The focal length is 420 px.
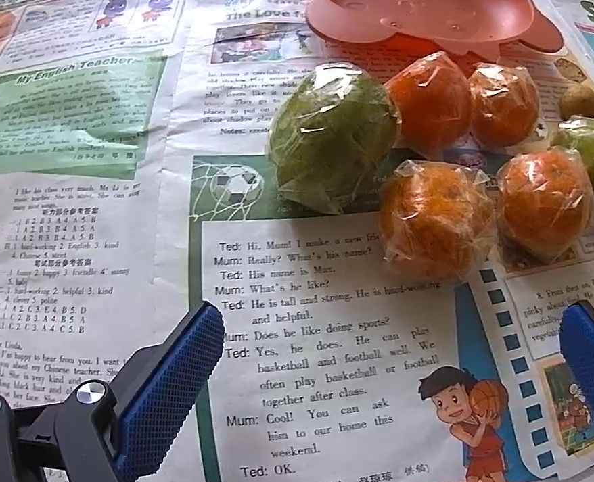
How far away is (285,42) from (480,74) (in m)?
0.11

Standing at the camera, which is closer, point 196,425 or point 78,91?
point 196,425

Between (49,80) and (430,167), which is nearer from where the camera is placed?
(430,167)

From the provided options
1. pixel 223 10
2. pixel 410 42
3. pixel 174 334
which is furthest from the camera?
pixel 223 10

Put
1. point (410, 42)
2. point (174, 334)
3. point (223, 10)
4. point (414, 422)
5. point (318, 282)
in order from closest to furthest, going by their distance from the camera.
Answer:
point (174, 334), point (414, 422), point (318, 282), point (410, 42), point (223, 10)

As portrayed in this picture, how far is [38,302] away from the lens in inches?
5.65

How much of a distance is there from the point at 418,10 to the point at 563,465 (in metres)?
0.27

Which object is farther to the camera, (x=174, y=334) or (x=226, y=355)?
(x=226, y=355)

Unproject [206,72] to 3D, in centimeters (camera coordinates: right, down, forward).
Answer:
(-5.0, -8.5, 20.1)

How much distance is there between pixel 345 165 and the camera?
139 millimetres

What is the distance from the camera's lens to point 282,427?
4.94 inches

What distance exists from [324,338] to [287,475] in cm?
4.9

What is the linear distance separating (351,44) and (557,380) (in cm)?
17.0

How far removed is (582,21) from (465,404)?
1.069 feet

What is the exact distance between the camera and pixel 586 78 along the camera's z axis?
0.21m

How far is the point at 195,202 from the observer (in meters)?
0.17

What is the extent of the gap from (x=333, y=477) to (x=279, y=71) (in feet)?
0.60

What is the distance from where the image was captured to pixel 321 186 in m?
0.14

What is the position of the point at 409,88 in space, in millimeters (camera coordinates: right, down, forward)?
(44, -61, 154)

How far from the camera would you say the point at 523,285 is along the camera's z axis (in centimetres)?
14.8

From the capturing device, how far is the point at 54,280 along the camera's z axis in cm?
14.8

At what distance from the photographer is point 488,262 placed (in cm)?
15.3

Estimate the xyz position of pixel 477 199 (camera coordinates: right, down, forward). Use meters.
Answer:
(0.060, -0.014, 0.130)
